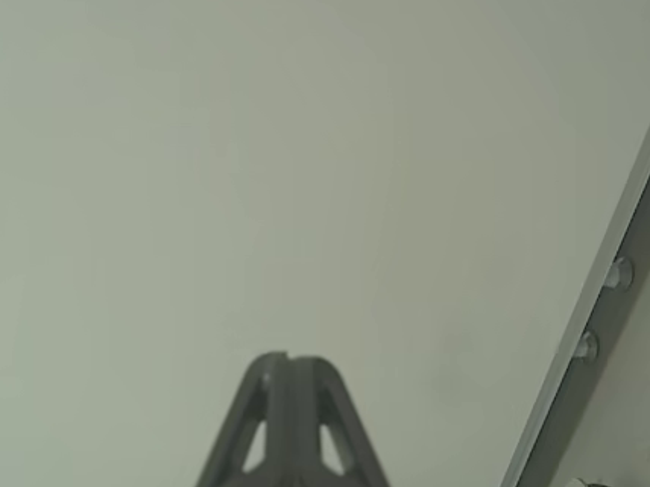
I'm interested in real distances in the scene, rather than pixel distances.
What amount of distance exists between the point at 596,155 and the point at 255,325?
340 millimetres

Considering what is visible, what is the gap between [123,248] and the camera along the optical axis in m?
0.655

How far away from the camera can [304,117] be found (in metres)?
0.622

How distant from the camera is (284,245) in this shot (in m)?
0.675

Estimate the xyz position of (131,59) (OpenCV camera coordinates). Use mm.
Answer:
(-151, -143, 582)

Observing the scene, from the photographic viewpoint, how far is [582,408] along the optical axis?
85.3 centimetres

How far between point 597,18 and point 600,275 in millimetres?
245

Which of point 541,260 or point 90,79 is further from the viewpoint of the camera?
point 541,260

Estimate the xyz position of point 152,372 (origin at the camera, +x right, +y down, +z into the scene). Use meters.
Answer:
(-0.173, 0.129, 0.725)

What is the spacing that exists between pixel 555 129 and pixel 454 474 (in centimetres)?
41.1

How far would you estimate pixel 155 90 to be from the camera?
23.46 inches

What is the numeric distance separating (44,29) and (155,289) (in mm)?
243

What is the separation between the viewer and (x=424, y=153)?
0.648 m

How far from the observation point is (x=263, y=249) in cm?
67.6

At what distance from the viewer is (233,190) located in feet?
2.115

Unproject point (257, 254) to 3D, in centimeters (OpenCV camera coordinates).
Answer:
(-6.2, 1.0, 67.6)

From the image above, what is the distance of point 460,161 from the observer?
656 mm

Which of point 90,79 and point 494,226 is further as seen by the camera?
point 494,226

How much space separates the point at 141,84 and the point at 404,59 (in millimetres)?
209

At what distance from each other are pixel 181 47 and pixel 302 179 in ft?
0.488
